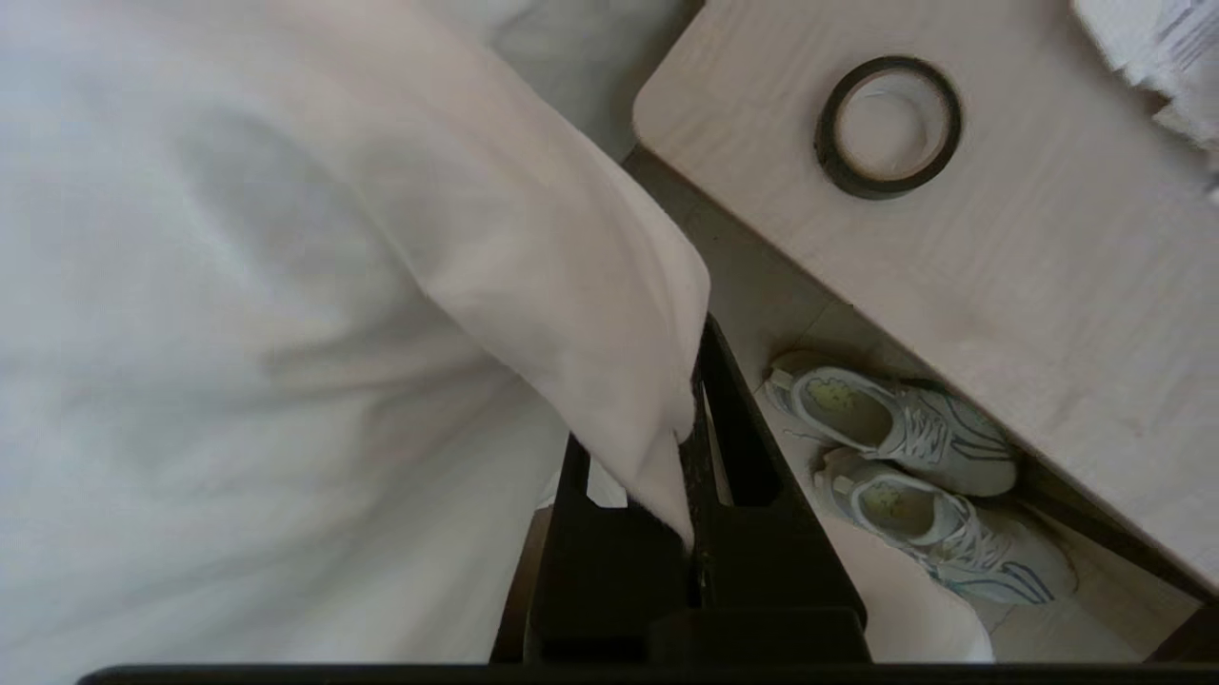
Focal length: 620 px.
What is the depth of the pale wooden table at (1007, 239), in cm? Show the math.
Actual size ~ 16.1 cm
Endpoints: (917, 355), (1126, 89)
Size in the image = sqrt((1126 - 917)**2 + (355 - 89)**2) = 338 px
Depth = focal length * actual size / size in the image = 620 * 16.1 / 338 = 29.5 cm
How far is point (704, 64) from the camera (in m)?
0.30
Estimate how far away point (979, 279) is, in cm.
30.0
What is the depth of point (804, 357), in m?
0.85
